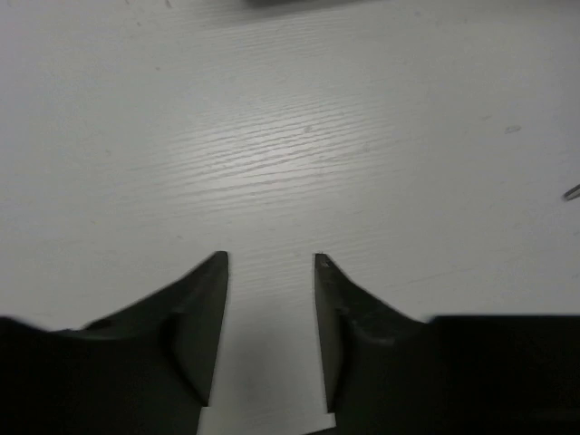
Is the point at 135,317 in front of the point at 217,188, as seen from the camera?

Yes

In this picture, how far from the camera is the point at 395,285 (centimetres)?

27.3 centimeters

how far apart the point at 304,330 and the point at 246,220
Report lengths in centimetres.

9.3 centimeters

